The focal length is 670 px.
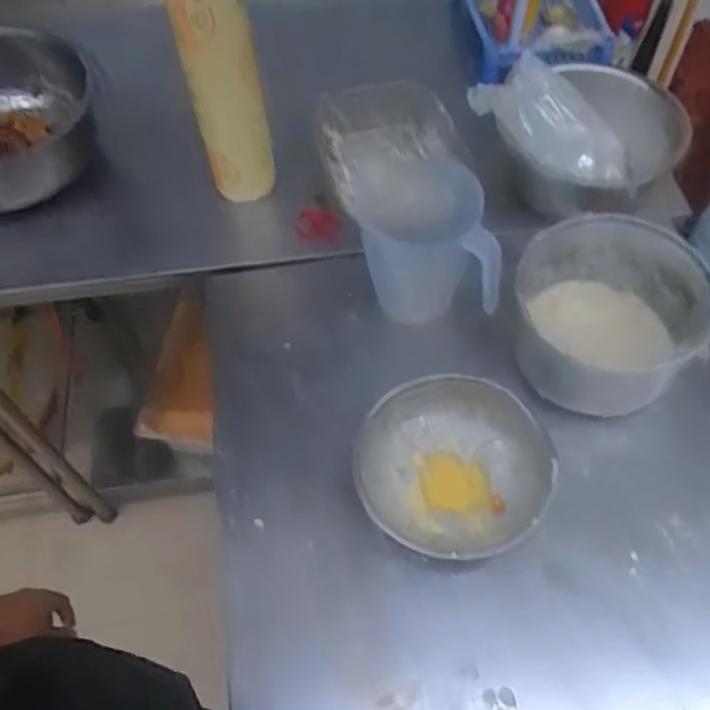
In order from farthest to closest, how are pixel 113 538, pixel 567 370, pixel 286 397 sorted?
pixel 113 538 > pixel 286 397 > pixel 567 370

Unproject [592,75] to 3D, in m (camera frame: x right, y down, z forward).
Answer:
(0.366, -0.425, 1.056)

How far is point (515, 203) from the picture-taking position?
4.018 feet

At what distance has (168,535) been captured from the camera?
5.504 ft

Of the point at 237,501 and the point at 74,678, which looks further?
the point at 237,501

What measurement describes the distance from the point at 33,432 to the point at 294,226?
0.690 m

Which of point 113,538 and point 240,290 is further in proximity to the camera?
point 113,538

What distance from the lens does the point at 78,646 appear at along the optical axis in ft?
1.655

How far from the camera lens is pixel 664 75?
1.652 metres

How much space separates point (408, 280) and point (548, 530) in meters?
0.369

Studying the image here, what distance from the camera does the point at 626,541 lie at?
2.415 feet

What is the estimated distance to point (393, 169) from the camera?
980 millimetres

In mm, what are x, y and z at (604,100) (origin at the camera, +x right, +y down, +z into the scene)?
(389, -391, 1063)

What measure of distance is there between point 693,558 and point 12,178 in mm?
1017

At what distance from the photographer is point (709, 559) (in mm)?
718

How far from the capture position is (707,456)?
2.489ft

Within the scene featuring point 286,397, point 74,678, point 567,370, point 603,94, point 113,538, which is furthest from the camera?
point 113,538

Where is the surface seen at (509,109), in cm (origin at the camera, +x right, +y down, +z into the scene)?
(21.8, -34.0, 96.5)

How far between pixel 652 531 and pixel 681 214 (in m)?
0.532

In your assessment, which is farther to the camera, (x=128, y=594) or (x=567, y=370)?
(x=128, y=594)

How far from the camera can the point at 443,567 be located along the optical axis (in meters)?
0.737

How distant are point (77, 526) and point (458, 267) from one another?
1.289m

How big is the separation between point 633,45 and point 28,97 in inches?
49.31
